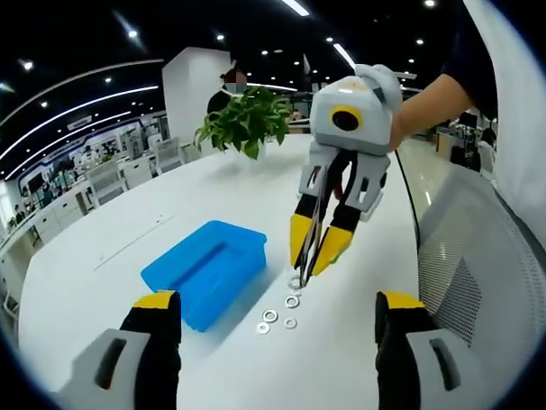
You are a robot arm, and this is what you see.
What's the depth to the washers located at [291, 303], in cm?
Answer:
The camera is 22.2 centimetres from the washers located at [291, 303].
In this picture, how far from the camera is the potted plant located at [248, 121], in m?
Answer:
About 0.582 metres.
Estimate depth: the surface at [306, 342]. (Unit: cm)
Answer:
The camera is 16.7 centimetres from the surface at [306, 342].
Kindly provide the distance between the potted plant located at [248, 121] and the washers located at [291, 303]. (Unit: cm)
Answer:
About 55.1 centimetres apart.
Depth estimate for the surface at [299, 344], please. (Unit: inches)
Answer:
6.5 inches, roughly.
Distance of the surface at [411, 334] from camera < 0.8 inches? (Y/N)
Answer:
N.
